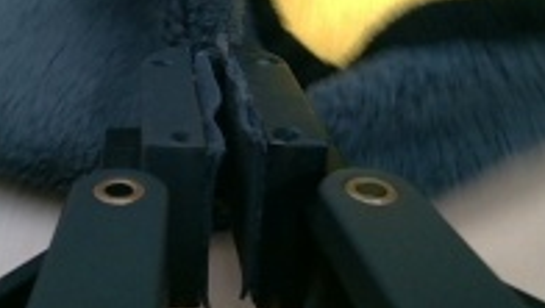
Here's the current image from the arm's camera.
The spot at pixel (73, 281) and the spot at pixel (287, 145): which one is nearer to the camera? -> In the comparison between the spot at pixel (73, 281) and the spot at pixel (287, 145), the closer to the camera is the spot at pixel (73, 281).
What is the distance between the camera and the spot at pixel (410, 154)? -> The spot at pixel (410, 154) appears at a camera distance of 124 millimeters.
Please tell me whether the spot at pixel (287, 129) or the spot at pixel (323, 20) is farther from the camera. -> Between the spot at pixel (323, 20) and the spot at pixel (287, 129), the one that lies farther from the camera is the spot at pixel (323, 20).
